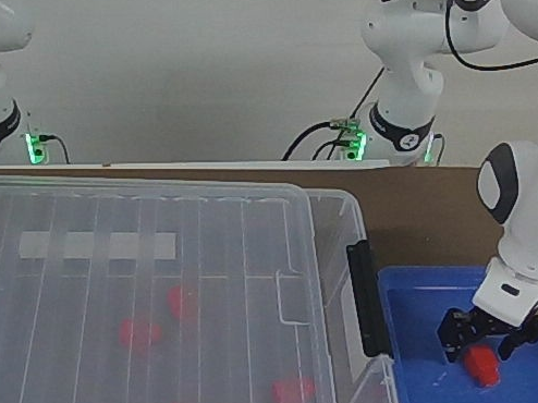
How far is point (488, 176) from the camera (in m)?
0.852
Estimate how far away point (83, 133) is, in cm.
195.6
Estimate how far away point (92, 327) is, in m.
0.832
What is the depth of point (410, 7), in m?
1.107
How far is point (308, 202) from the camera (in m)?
0.963
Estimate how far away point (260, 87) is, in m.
1.858
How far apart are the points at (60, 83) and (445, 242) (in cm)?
115.7
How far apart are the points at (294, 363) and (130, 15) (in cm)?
119.8
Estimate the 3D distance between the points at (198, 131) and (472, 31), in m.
0.967
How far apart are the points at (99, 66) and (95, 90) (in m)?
0.083
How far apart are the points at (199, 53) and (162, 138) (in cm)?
30.8
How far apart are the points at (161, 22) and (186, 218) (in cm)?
94.3
